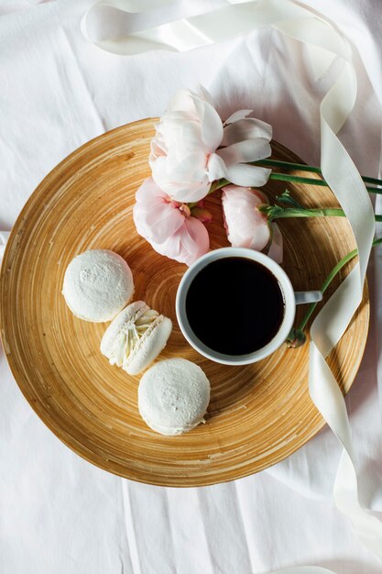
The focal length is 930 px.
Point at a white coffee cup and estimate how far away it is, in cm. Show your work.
Location: (284, 288)
Opposite edges: (176, 308), (321, 299)
Apparent span = √((321 − 176)² + (308 − 299)²) = 145 px
Physical span ≈ 10.1 cm
Distance = focal length × physical span ÷ apparent span = 930 × 10.1 ÷ 145 = 64.8 cm
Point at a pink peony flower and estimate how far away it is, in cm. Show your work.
Location: (201, 145)
Opposite edges: (151, 149), (269, 146)
Apparent span = √((269 − 151)² + (149 − 146)²) = 118 px
Physical span ≈ 7.8 cm
Distance = focal length × physical span ÷ apparent span = 930 × 7.8 ÷ 118 = 61.5 cm
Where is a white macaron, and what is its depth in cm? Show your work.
Location: (136, 337)
Opposite edges: (111, 364), (158, 313)
Apparent span = √((158 − 111)² + (364 − 313)²) = 69 px
Physical span ≈ 5.0 cm
Distance = focal length × physical span ÷ apparent span = 930 × 5.0 ÷ 69 = 67.4 cm
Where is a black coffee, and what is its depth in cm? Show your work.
Location: (234, 305)
Opposite edges: (197, 274), (273, 336)
Apparent span = √((273 − 197)² + (336 − 274)²) = 98 px
Physical span ≈ 7.0 cm
Distance = focal length × physical span ÷ apparent span = 930 × 7.0 ÷ 98 = 66.4 cm
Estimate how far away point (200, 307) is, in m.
0.660
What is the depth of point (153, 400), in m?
0.665
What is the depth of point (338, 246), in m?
0.685
